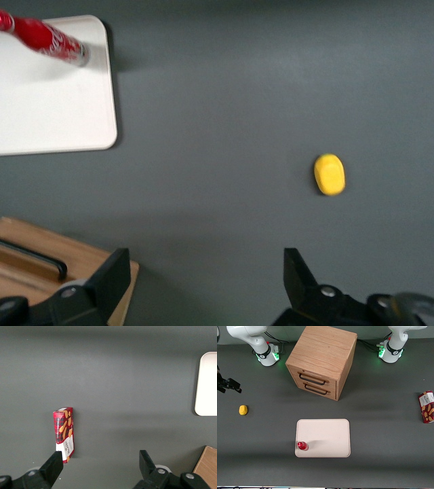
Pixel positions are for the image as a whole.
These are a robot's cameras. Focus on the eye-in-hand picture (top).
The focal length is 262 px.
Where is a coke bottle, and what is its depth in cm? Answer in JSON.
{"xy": [47, 38], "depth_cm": 42.3}
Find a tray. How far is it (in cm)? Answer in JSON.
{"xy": [55, 102], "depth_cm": 55.3}
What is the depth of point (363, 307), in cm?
9.4
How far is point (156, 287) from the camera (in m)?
0.611
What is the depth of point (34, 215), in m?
0.605
